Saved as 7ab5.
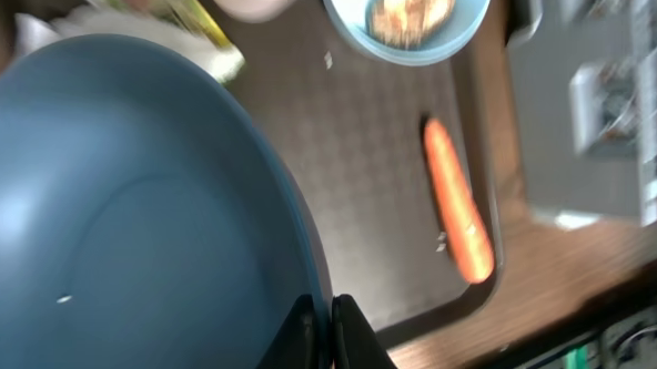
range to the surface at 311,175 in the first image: 27 centimeters.
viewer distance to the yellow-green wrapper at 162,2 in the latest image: 23 centimeters.
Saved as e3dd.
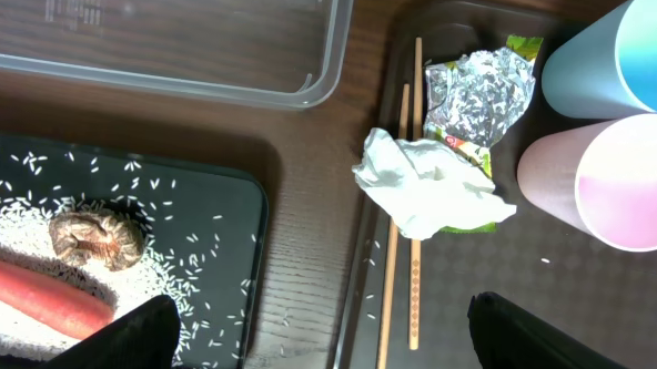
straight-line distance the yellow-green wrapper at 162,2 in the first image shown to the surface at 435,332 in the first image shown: 33 centimeters.
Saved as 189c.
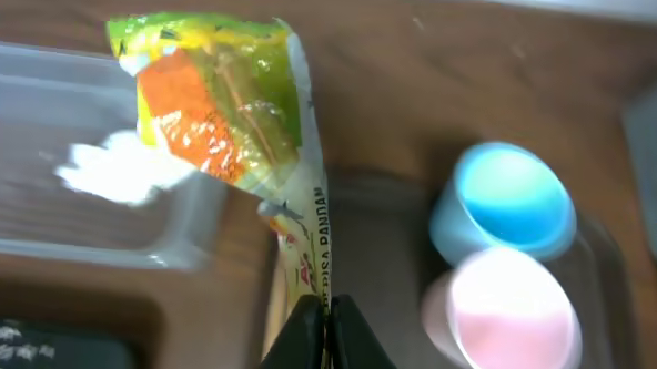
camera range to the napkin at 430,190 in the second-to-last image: 24 centimeters.
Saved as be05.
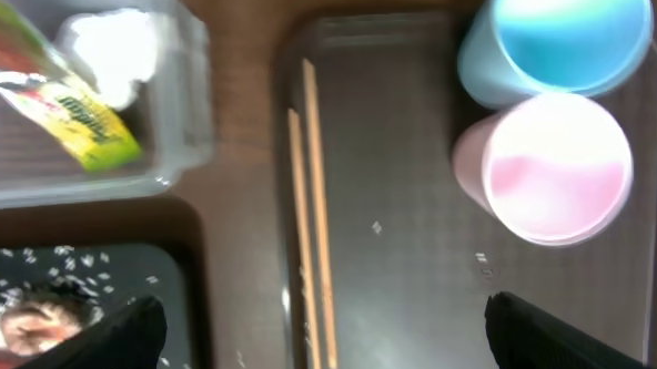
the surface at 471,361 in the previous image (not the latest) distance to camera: 20 centimeters.
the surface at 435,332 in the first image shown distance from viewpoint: 31 centimeters.
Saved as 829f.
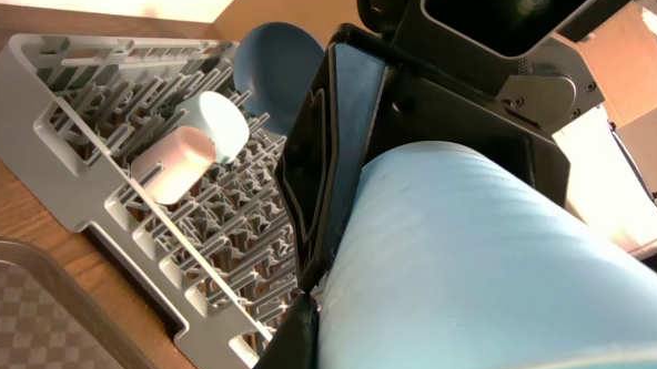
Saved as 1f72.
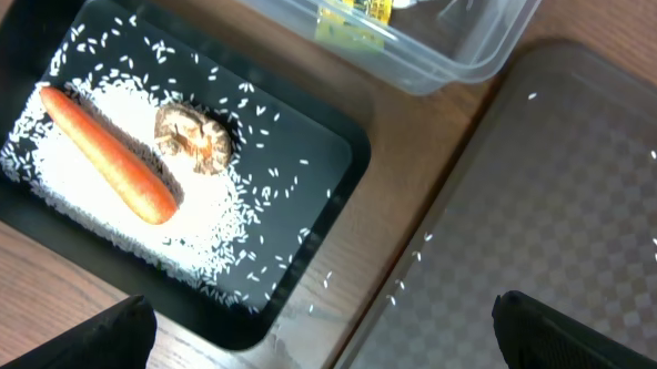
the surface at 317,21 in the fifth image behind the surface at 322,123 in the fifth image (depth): 78 centimeters.
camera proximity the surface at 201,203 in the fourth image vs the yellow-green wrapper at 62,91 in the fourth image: The yellow-green wrapper at 62,91 in the fourth image.
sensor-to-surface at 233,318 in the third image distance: 28 centimeters.
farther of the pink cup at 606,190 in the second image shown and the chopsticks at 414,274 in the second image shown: The chopsticks.
